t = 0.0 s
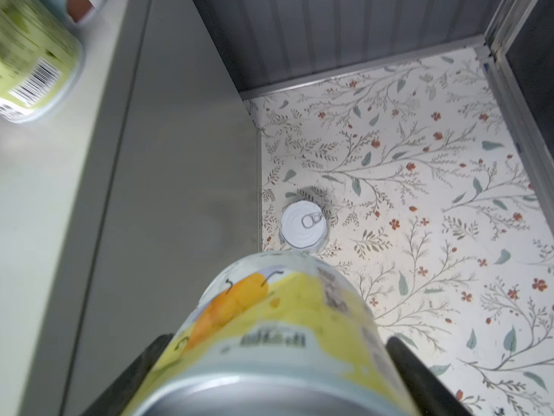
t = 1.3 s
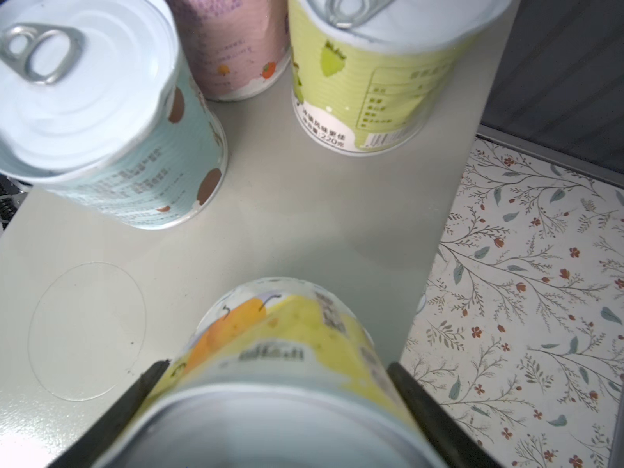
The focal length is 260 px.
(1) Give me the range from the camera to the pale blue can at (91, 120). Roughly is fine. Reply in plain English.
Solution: Measured from the camera, the pale blue can at (91, 120) is 74 mm away.
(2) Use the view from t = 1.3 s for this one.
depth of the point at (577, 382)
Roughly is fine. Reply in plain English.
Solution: The point at (577, 382) lies at roughly 466 mm from the camera.
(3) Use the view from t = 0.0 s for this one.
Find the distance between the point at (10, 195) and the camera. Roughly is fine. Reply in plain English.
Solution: The camera is separated from the point at (10, 195) by 159 mm.
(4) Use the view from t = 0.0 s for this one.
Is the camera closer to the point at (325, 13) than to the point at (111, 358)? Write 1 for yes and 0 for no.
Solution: 0
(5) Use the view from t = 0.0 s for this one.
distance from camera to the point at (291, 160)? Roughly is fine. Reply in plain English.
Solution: The z-distance from the camera to the point at (291, 160) is 524 mm.
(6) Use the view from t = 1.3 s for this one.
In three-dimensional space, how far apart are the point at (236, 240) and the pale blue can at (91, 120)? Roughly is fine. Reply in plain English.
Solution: The segment joining the point at (236, 240) and the pale blue can at (91, 120) has a length of 73 mm.
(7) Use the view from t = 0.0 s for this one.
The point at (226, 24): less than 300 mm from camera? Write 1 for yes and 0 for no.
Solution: 0
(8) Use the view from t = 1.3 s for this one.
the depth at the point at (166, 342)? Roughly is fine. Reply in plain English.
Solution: The z-distance from the camera to the point at (166, 342) is 118 mm.
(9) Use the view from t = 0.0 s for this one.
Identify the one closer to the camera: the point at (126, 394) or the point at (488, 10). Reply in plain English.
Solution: Depth-wise, of the point at (126, 394) and the point at (488, 10), the nearer is the point at (126, 394).
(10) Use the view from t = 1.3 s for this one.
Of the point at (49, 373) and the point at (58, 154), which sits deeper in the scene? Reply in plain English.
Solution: Between the point at (49, 373) and the point at (58, 154), the greater distance from the camera belongs to the point at (49, 373).
